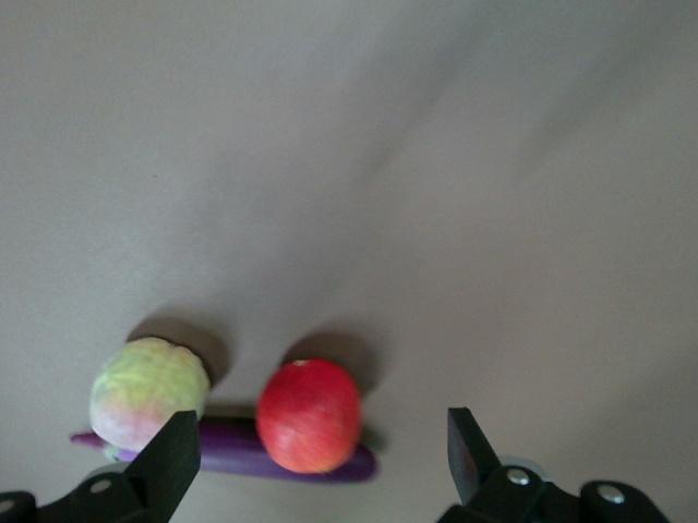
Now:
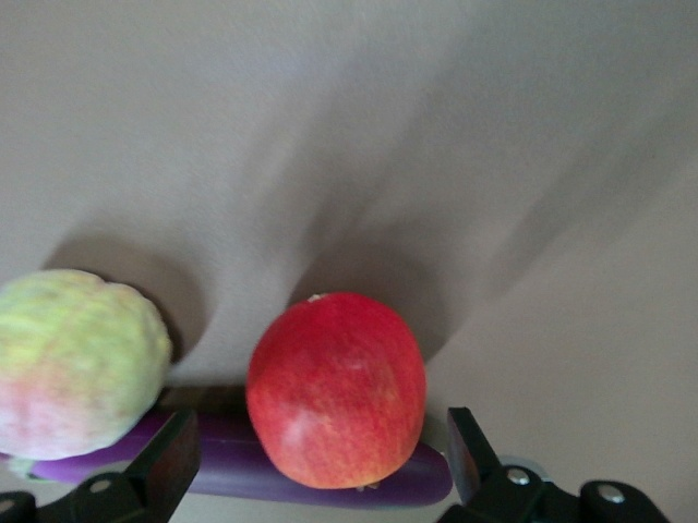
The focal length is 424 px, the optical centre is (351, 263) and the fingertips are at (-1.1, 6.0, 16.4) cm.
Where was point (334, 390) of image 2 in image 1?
[307, 421]
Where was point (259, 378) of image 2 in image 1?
[265, 412]
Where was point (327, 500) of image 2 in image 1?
[303, 479]
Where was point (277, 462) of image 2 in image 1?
[273, 457]
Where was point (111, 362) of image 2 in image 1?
[183, 399]
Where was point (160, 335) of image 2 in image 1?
[205, 378]
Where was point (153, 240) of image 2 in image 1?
[201, 321]
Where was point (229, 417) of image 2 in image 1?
[242, 426]
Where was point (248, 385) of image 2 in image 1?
[257, 412]
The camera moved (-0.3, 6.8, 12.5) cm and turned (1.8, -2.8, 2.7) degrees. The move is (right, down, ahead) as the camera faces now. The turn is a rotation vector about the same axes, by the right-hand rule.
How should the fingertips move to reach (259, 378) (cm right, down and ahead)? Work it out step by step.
In image 1: (265, 412)
Lens distortion: small
With the camera's turn undone = (265, 412) rotated by (-1.8, 2.8, -2.7) degrees = (293, 429)
Parallax in y = 429 - 378 = 51 px
Pixels from centre = 429 - 263 = 166 px
Depth = (focal length * move down - pixels from centre * move ahead) / parallax = (424 * 6.8 - 166 * 12.5) / 51 = (2883.2 - 2075) / 51 = 808.2 / 51 = 15.8 cm
Right of the camera = (x - centre x) * depth / focal length = (259 - 351) * 15.8 / 424 = -3.4 cm
Down from the camera = (y - centre y) * depth / focal length = (378 - 263) * 15.8 / 424 = 4.3 cm
Offset = (right, down, depth) - fingertips = (-3.4, 4.3, 15.8) - (-1.1, 6.0, 16.4) = (-2.3, -1.7, -0.6) cm
If I closed now, would that point be between the fingertips? maybe
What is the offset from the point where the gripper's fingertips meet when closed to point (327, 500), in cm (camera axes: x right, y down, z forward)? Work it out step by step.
In image 1: (303, 479)
Lens distortion: small
With the camera's turn undone = (303, 479) rotated by (-1.8, 2.8, -2.7) degrees = (334, 497)
Parallax in x = 334 - 327 = 7 px, too small to triangulate
Estimated depth ≈ 19.9 cm
Right of the camera ≈ -1.1 cm
Down from the camera ≈ 11.3 cm
Offset = (right, down, depth) - fingertips = (-1.1, 11.3, 19.9) - (-1.1, 6.0, 16.4) = (0.0, 5.3, 3.5) cm
If I closed now, would that point be between the fingertips? no
